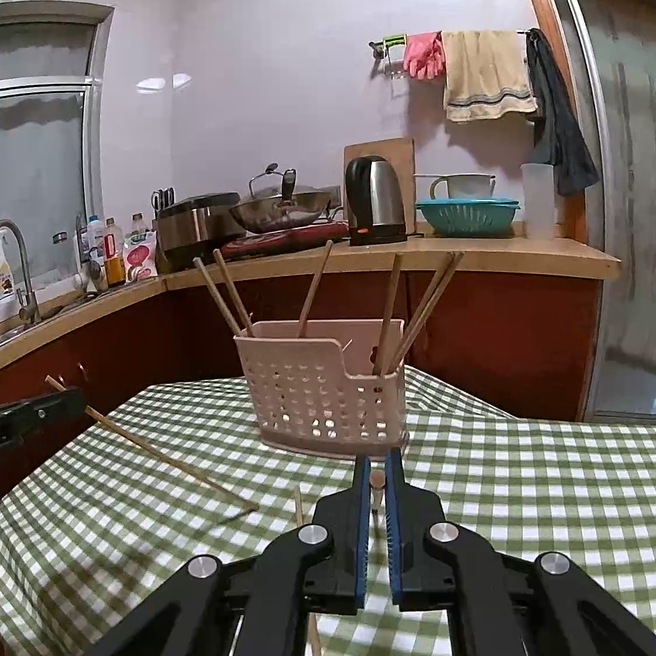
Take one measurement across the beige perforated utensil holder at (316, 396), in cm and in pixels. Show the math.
True span: about 15.6 cm
Opposite edges: (318, 320), (321, 454)
Apparent span = sqrt((321 - 318)^2 + (454 - 320)^2) = 134 px
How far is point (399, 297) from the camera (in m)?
0.700
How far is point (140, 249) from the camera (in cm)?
103.1
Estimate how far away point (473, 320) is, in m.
0.667
